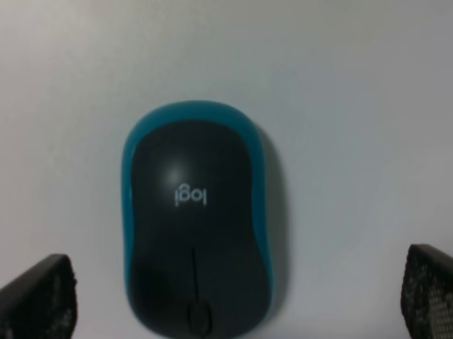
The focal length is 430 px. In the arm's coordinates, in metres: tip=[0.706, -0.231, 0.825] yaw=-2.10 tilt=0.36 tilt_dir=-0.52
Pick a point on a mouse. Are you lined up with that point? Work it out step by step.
Mouse: pixel (197, 218)
Going straight down, the gripper lands at: (232, 255)
Offset right in the picture ≈ -0.011 m
Offset up in the picture ≈ 0.013 m
Picture right, in the arm's axes = (cos(yaw), sin(yaw)) = (cos(-2.10), sin(-2.10)) = (-0.505, -0.863)
Picture up, in the arm's axes = (-sin(yaw), cos(yaw)) = (0.863, -0.505)
Move = offset right * picture right + offset up * picture up = -0.011 * (-0.505, -0.863) + 0.013 * (0.863, -0.505) = (0.017, 0.003) m
New position = tip + move = (0.706, -0.231) + (0.017, 0.003) = (0.723, -0.228) m
Length of the move = sqrt(0.017^2 + 0.003^2) = 0.017 m
Lined up (within 0.02 m)? 0.017 < 0.02, so yes
